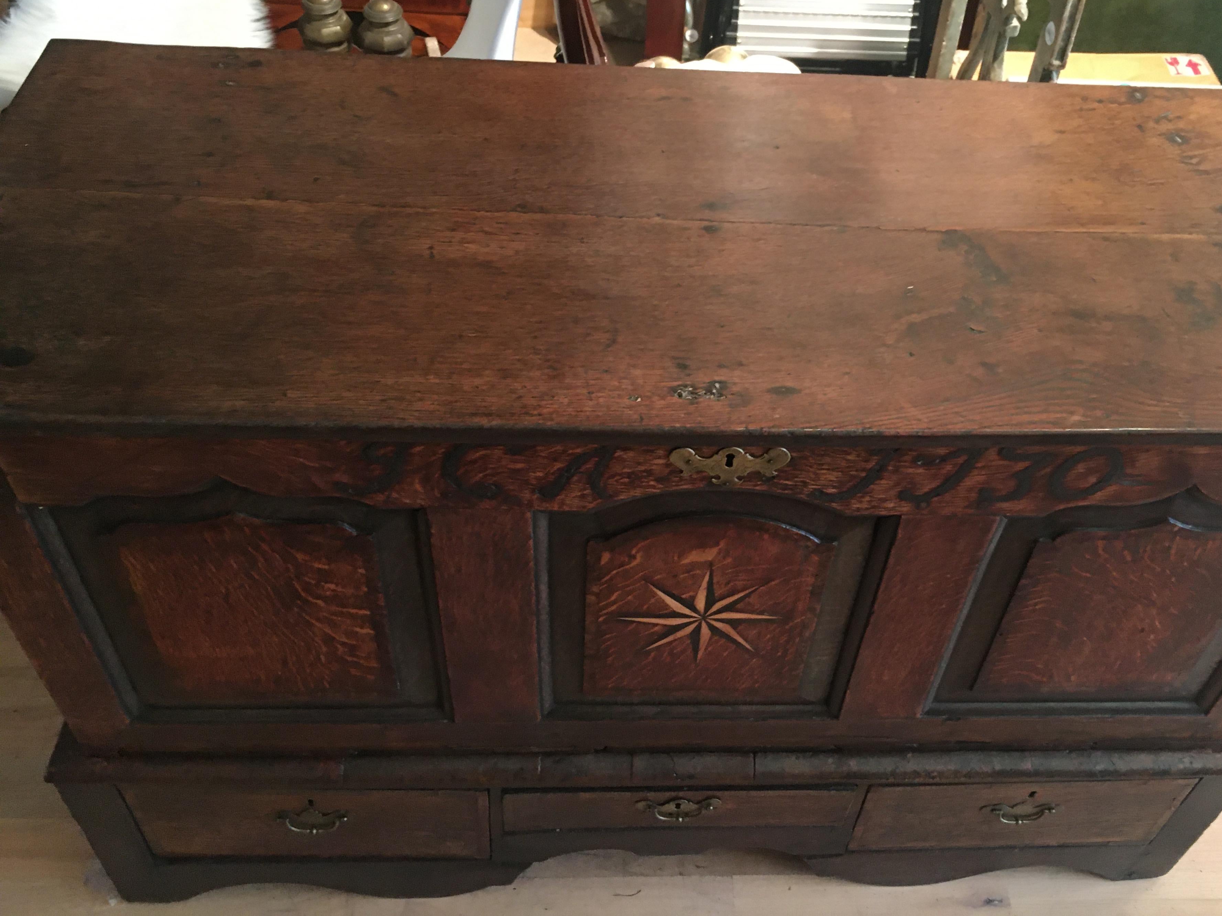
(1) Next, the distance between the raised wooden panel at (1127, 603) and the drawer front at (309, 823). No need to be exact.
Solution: Approximately 3 feet
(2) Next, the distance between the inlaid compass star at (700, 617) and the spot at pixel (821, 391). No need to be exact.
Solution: Approximately 1 foot
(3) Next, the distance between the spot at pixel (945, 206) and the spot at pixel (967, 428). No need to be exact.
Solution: Approximately 1 foot
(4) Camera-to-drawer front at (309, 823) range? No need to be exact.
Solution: Approximately 6 feet
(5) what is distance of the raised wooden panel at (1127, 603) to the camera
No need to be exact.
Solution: Approximately 5 feet
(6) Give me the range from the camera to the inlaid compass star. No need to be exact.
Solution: Approximately 5 feet
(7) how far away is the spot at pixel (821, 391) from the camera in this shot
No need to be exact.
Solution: Approximately 5 feet
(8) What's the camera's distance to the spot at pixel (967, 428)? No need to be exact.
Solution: Approximately 5 feet
